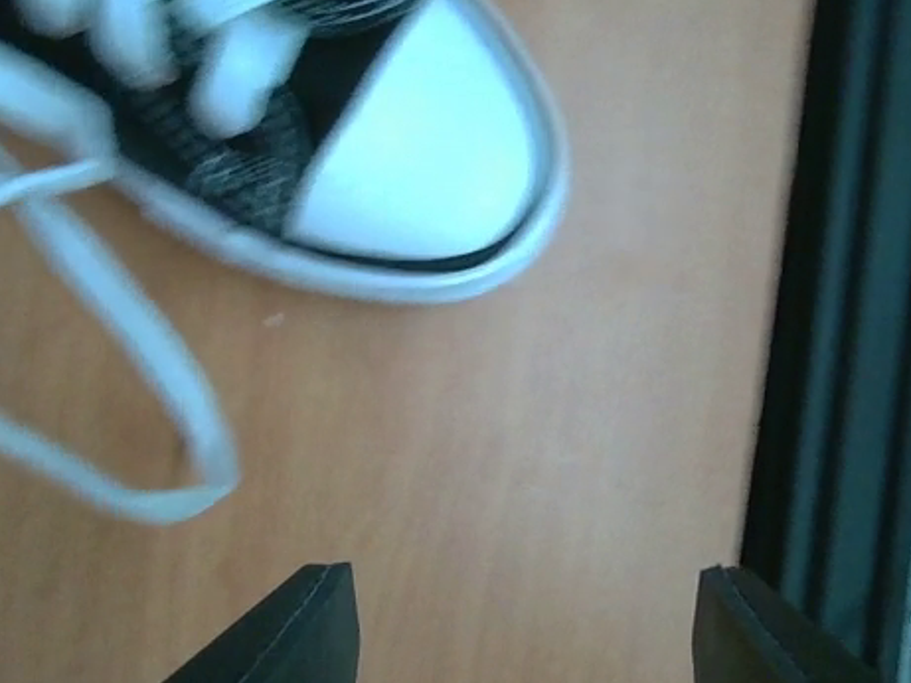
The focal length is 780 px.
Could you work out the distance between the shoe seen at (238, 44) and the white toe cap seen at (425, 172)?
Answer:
46 millimeters
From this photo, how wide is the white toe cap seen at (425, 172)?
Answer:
46 millimeters
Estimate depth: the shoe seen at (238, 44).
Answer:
152 millimeters
